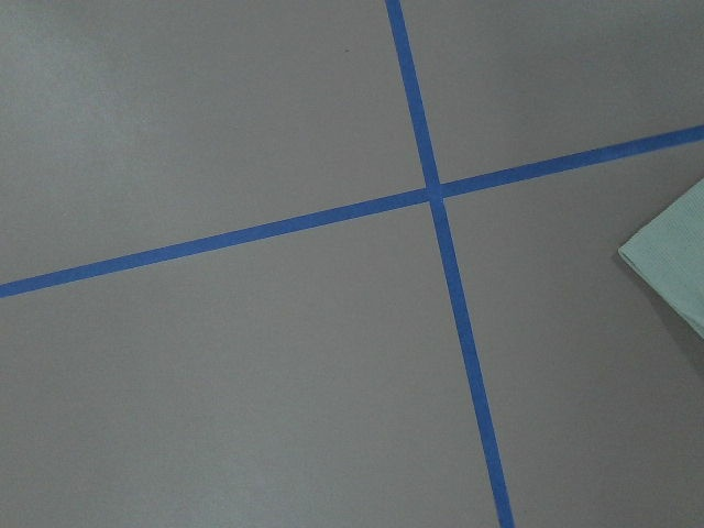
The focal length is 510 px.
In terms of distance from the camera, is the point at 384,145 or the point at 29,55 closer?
the point at 384,145

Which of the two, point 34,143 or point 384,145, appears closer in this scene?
point 384,145

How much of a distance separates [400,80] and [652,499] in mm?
337

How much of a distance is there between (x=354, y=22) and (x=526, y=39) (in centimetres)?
12.0

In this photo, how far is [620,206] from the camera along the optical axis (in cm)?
34.8

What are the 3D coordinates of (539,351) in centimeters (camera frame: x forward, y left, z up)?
(35.4, -12.9, -5.8)

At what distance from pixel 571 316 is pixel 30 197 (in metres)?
0.408

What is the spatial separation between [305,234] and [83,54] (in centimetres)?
21.9

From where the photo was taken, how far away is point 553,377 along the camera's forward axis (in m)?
0.353

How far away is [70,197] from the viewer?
0.386 meters

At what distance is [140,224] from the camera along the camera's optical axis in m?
0.381

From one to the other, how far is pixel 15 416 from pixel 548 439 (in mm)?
396

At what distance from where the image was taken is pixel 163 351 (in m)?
0.380

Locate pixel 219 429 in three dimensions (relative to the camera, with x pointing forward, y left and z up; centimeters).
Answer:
(37.6, 9.8, -11.9)

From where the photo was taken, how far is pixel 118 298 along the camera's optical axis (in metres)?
0.383

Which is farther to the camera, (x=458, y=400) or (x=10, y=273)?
(x=10, y=273)

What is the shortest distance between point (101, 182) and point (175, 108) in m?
0.079

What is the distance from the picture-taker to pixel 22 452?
39.1 centimetres

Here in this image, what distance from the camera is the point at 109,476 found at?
38.4cm

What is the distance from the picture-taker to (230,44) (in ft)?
1.228

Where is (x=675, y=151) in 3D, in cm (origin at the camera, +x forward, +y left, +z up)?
(34.5, -21.9, 7.8)
